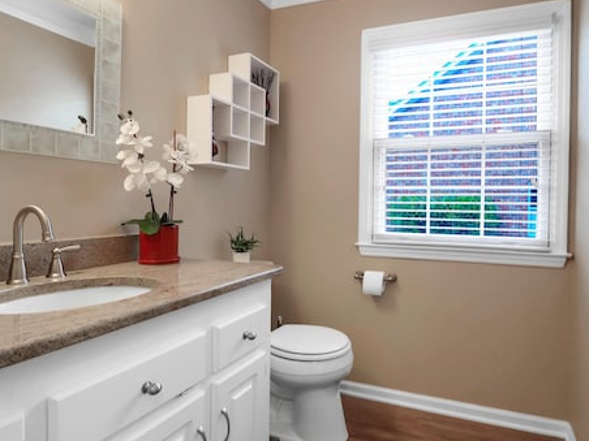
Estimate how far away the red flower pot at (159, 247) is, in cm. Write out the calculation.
Edges: (138, 244), (179, 244)
Physical size ≈ 15.4 cm
Size in pixels = 179 - 138 = 41 px
Focal length ≈ 380 px
Distance = focal length * physical size / size in pixels = 380 * 15.4 / 41 = 142.7 cm
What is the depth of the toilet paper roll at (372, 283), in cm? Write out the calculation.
Edges: (373, 270), (373, 296)
Physical size ≈ 14.4 cm
Size in pixels = 296 - 270 = 26 px
Distance = focal length * physical size / size in pixels = 380 * 14.4 / 26 = 210.5 cm
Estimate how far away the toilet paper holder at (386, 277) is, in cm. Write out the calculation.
Edges: (353, 275), (397, 279)
Physical size ≈ 25.3 cm
Size in pixels = sqrt((397 - 353)^2 + (279 - 275)^2) = 44 px
Distance = focal length * physical size / size in pixels = 380 * 25.3 / 44 = 218.5 cm
